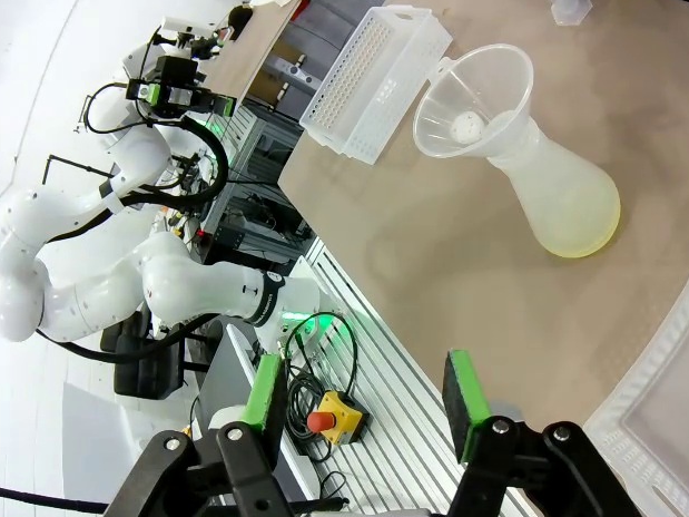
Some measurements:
is the spot at (397, 501) more distant from the lens than the spot at (661, 413)
(Y/N) Y
How far is it from the spot at (445, 12) over to the spot at (71, 306)? Roughly is fine. Write numbers in words. eighty-eight centimetres
Distance, the spot at (357, 315) to the spot at (397, 501)? Roughly is fine. Write numbers in words. thirty-eight centimetres
